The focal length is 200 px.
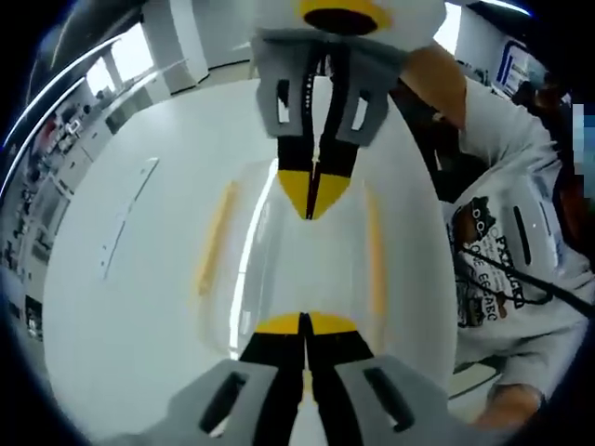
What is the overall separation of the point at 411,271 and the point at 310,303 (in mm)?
121

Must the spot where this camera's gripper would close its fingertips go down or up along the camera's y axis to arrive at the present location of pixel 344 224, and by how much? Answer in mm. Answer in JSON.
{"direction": "up", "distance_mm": 48}

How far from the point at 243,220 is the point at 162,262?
13.6cm

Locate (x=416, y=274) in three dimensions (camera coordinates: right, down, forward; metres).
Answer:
(0.134, 0.061, 0.196)

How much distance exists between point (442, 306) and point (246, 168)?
336mm

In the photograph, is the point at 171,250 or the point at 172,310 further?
the point at 171,250

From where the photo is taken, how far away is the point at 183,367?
0.490ft

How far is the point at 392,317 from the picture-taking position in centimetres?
17.5

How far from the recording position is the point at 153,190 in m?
0.292

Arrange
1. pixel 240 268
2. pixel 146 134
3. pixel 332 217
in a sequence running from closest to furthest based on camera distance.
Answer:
pixel 240 268 < pixel 332 217 < pixel 146 134

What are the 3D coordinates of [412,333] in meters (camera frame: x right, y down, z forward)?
(0.118, 0.120, 0.163)

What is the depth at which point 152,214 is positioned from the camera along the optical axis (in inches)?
10.40

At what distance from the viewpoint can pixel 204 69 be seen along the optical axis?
9.017ft

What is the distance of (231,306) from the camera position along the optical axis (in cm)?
19.2

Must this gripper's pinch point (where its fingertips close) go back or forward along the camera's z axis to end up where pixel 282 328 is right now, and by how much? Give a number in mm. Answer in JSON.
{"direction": "back", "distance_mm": 37}

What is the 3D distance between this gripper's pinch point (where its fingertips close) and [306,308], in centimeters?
7.4

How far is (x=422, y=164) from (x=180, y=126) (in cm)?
57.4

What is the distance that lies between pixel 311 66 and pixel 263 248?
0.625 ft

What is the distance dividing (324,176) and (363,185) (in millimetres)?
163

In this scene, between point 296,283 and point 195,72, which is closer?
point 296,283

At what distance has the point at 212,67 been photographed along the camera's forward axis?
3125mm

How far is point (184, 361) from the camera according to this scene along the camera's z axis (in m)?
0.154

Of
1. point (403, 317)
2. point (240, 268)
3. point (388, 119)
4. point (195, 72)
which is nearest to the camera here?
point (403, 317)

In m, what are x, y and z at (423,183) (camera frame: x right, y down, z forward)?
(0.191, -0.061, 0.264)

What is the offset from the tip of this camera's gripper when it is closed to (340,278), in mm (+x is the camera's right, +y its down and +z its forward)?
(43, 10, 78)

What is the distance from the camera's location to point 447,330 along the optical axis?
0.156 metres

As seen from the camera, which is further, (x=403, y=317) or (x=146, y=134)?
(x=146, y=134)
